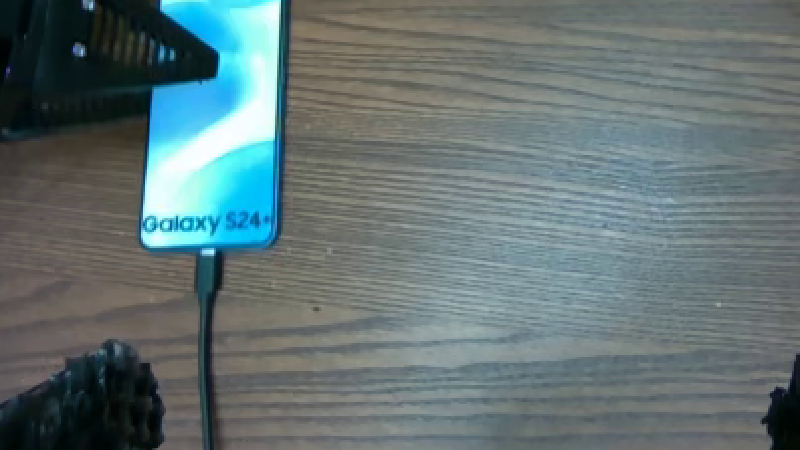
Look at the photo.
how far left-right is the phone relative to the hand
left by 14.6 centimetres

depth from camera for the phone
35.4 centimetres

